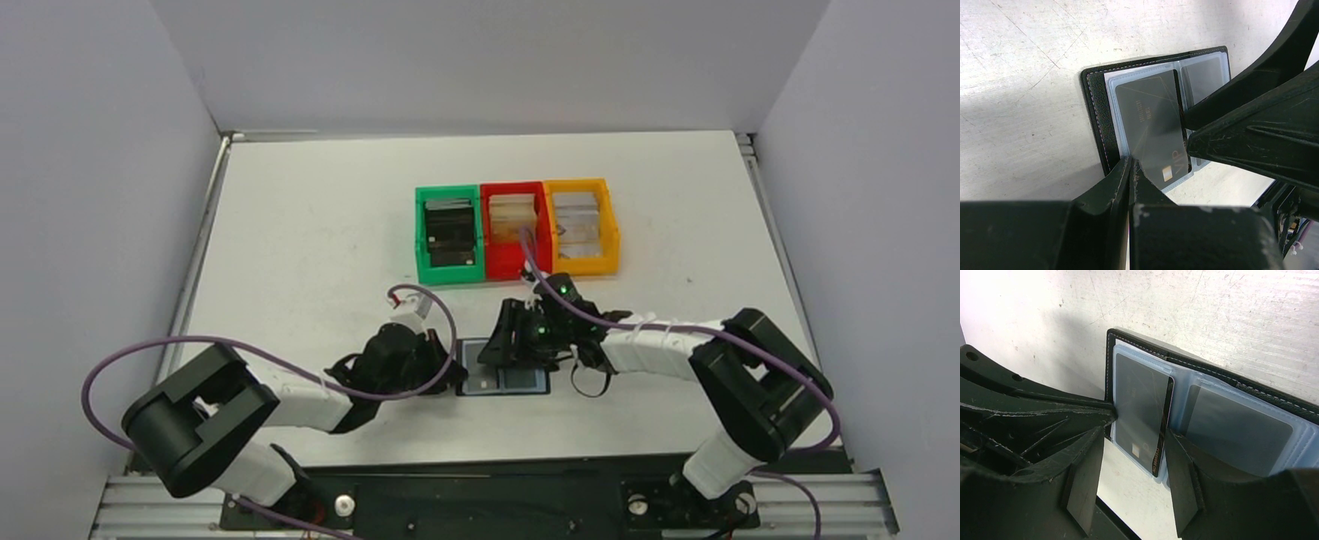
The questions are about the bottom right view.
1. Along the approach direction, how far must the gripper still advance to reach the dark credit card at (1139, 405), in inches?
~0.9in
